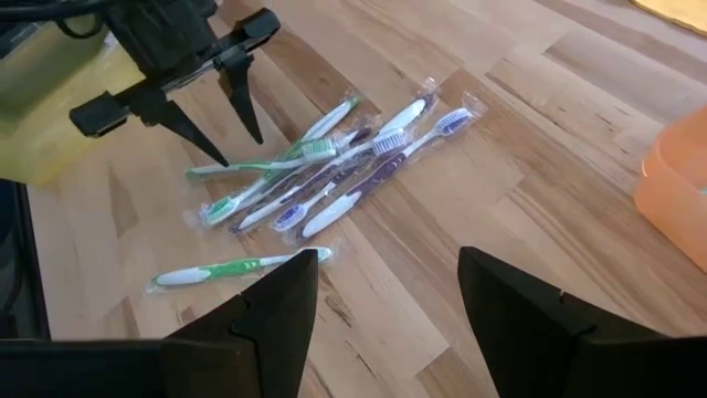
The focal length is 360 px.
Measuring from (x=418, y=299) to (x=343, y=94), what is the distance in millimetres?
215

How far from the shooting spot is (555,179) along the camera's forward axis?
26.7 centimetres

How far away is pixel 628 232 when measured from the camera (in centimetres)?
23.9

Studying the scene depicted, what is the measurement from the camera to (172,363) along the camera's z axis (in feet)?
0.12

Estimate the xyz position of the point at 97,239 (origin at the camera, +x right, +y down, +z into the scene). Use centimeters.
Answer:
(-29.0, 4.5, 39.2)

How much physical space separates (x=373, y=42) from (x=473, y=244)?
0.790 feet

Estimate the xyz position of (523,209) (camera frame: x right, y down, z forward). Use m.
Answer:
(0.121, 0.008, 0.266)

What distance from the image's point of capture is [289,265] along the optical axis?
91 millimetres

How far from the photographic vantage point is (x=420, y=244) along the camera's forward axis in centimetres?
28.0

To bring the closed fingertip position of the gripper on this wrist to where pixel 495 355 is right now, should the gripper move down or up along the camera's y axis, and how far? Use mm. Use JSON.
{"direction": "down", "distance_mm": 19}

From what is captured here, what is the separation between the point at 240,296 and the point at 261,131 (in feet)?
1.08

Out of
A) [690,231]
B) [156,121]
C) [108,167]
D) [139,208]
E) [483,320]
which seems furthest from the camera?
[108,167]

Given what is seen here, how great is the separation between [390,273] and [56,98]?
579 mm

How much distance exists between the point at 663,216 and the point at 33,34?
75.5 cm

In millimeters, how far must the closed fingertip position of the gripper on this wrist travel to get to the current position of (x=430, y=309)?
166

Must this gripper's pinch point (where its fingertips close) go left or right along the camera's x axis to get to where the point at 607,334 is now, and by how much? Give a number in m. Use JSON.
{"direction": "right", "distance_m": 0.029}

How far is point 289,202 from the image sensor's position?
1.081 feet

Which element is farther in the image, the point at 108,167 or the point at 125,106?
the point at 108,167

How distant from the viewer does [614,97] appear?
277 millimetres

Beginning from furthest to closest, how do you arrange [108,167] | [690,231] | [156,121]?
[108,167], [156,121], [690,231]

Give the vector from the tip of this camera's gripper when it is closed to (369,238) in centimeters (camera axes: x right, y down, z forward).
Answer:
(-0.3, 1.4, 18.5)

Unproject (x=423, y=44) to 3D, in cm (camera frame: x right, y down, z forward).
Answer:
(6.4, -15.4, 35.7)

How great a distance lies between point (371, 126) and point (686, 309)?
260 mm

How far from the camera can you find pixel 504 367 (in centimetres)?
8.0

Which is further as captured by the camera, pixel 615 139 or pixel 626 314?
pixel 615 139

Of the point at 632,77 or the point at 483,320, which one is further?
the point at 632,77

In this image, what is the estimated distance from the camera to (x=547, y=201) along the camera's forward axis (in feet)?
0.86
